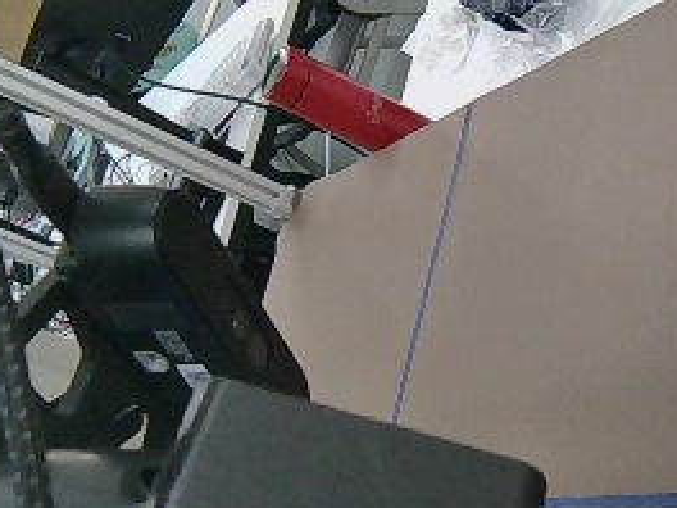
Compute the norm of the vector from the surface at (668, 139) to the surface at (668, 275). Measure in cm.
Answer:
Just about 11.4 cm.
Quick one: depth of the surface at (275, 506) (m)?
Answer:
The surface at (275, 506) sits about 0.170 m away.
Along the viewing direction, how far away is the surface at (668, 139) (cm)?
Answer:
The depth is 83.8 cm.
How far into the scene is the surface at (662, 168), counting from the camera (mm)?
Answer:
Roughly 829 mm from the viewpoint.
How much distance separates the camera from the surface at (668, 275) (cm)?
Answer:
Approximately 78.0 cm.
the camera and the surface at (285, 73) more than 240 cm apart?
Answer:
No.
